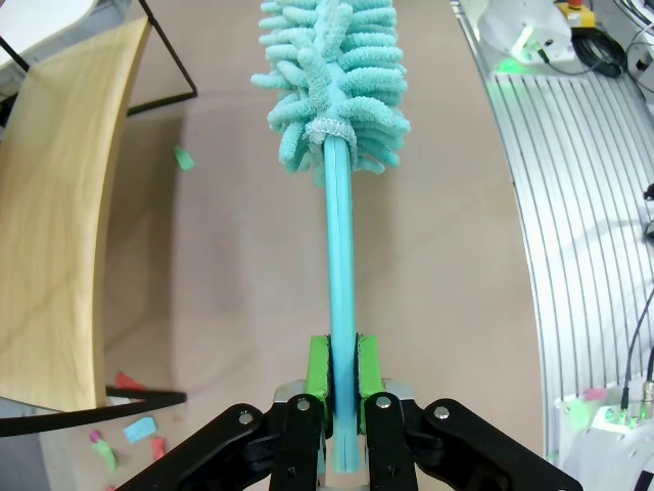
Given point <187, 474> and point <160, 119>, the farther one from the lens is point <160, 119>.
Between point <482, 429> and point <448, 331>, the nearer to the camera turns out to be point <482, 429>.
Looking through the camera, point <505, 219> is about 0.40m away.
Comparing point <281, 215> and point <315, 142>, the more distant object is point <281, 215>.
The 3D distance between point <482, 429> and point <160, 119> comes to 0.53m.
